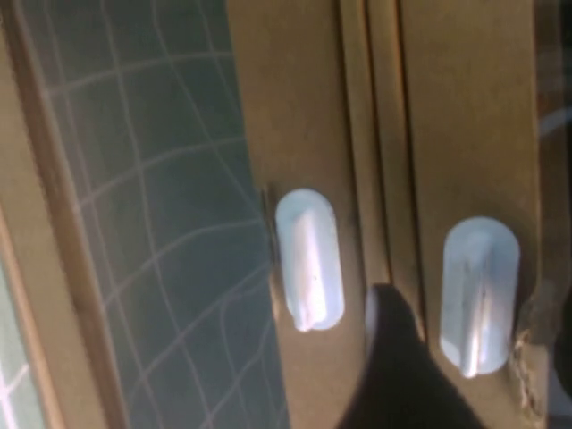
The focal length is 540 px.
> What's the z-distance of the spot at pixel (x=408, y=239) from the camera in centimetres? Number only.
14
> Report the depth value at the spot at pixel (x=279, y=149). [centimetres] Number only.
15
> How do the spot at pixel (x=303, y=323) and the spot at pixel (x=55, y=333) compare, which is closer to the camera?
spot at pixel (x=303, y=323)
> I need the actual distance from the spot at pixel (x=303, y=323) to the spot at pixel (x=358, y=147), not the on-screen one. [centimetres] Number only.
5
